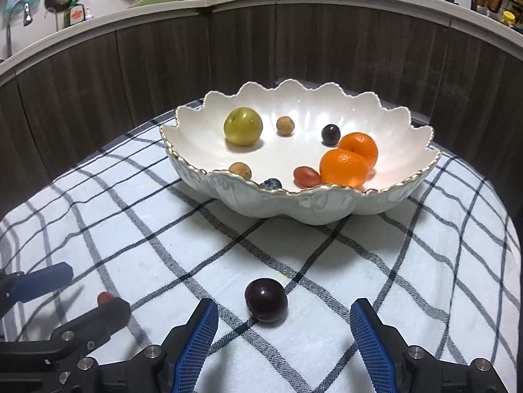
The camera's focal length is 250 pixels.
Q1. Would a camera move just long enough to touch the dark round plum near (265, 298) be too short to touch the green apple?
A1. yes

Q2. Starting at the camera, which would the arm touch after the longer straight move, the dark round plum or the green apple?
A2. the green apple

